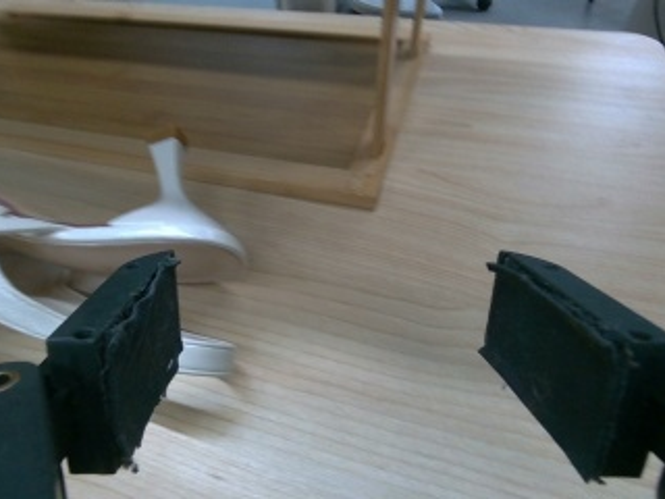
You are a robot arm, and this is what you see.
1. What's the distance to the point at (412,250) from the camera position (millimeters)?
about 224 mm
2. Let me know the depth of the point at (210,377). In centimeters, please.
about 17.6 cm
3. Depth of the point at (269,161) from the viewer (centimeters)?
about 26.0 cm
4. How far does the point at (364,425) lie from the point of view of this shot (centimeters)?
about 16.4 cm
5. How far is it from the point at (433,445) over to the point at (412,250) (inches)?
about 3.7 in
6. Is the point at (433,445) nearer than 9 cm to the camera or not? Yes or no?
no
